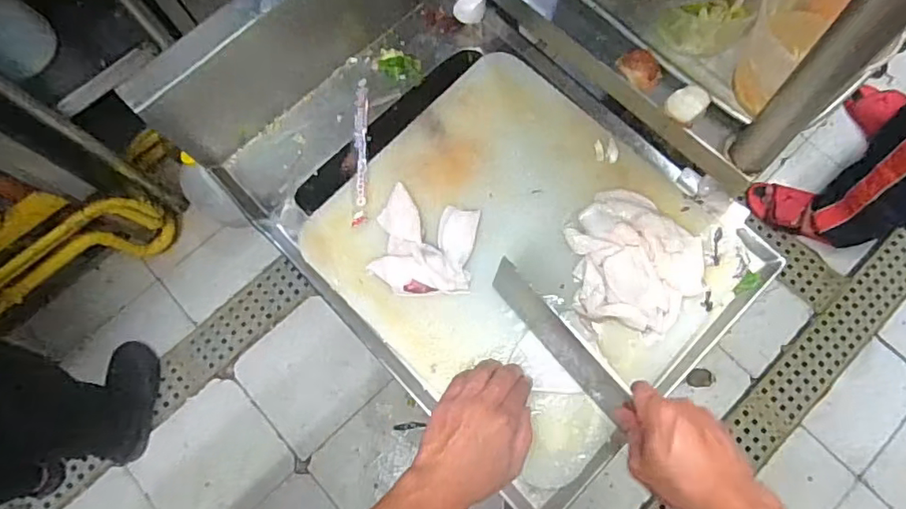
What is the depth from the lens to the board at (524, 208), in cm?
61.6
